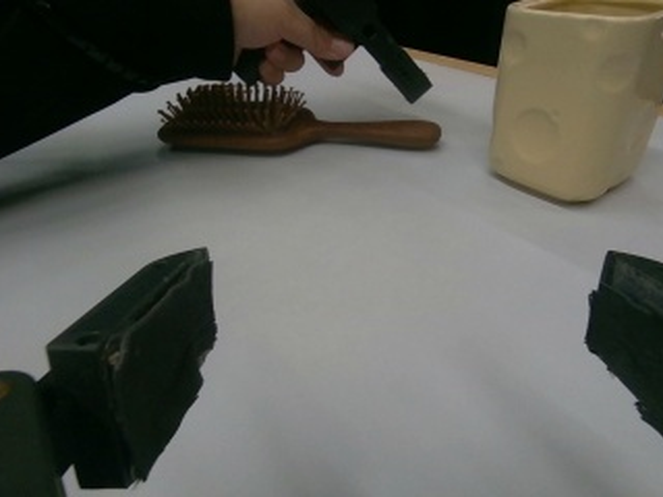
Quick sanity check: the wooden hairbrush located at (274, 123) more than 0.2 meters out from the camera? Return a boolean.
true
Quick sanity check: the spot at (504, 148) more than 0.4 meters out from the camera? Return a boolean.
false
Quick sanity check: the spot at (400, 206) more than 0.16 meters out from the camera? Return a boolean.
true
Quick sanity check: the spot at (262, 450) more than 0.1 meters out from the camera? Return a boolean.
true
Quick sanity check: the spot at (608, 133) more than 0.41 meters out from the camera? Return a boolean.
false
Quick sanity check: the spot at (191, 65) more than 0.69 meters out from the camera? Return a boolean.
false
